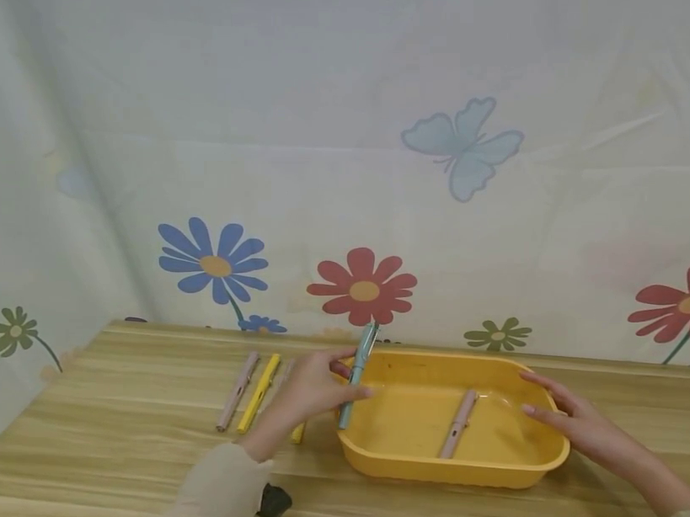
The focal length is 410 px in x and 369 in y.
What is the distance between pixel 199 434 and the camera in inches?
18.88

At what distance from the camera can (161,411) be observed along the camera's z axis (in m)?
0.510

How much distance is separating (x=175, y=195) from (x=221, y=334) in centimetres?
26.1

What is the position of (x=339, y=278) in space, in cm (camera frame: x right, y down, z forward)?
(-0.8, 3.1, 56.3)

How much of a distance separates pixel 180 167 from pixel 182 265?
0.162 meters

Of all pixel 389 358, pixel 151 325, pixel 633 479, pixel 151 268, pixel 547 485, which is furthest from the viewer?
pixel 151 325

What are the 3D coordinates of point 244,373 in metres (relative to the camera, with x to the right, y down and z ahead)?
(-0.138, 0.175, 0.561)

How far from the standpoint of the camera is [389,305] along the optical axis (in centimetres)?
58.8

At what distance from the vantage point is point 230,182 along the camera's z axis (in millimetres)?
484

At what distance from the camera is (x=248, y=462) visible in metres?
0.325

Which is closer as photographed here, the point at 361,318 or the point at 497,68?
the point at 497,68

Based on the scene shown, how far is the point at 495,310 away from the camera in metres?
0.575

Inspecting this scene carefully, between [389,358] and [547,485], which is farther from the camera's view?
[389,358]

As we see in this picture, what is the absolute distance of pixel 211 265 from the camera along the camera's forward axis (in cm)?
56.8

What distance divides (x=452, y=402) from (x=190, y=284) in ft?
1.330

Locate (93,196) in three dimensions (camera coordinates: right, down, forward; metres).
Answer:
(-0.322, -0.087, 0.537)

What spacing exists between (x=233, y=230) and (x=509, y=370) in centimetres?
39.3

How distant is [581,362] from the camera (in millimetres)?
602

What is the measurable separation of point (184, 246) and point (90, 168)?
0.147 m

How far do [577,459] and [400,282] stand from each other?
30.7 centimetres

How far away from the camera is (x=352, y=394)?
0.412 meters

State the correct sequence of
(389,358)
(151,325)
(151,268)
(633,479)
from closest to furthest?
(633,479) → (389,358) → (151,268) → (151,325)
